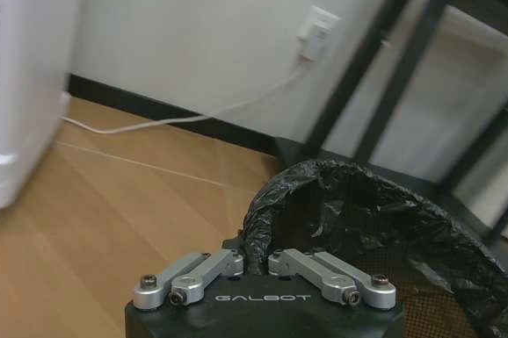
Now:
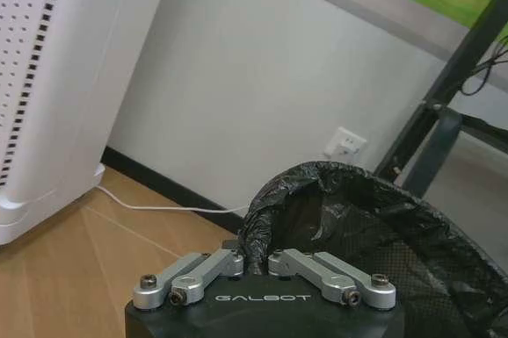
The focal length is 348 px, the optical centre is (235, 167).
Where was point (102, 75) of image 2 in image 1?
out of view
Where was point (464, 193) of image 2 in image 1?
[427, 59]
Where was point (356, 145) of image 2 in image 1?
[329, 24]
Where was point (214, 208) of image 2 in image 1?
[190, 115]
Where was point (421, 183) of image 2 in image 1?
[417, 54]
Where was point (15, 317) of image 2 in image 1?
[53, 276]
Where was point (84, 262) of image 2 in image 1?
[90, 202]
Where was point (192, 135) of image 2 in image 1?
[152, 38]
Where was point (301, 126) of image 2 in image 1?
[273, 11]
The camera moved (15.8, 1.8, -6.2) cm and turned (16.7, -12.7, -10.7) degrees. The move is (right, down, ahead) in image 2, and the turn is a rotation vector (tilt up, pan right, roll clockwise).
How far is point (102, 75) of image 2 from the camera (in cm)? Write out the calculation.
Same point in image 1: out of view, so can't triangulate
Estimated depth ≈ 60.7 cm
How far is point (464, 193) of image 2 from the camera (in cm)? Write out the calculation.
Same point in image 1: (427, 59)
Lens distortion: small
Corrected for the turn = (427, 59) rotated by (-16.7, 12.7, 10.7) degrees = (544, 204)
Disparity in x = 544 − 464 = 80 px
Pixels from centre = 544 − 235 = 309 px
Depth = (focal length × move right − pixels from centre × move ahead) ÷ disparity = (348 × 15.8 − 309 × (-6.2)) ÷ 80 = (5498.4 − (-1915.8)) ÷ 80 = 7414.2 ÷ 80 = 92.7 cm
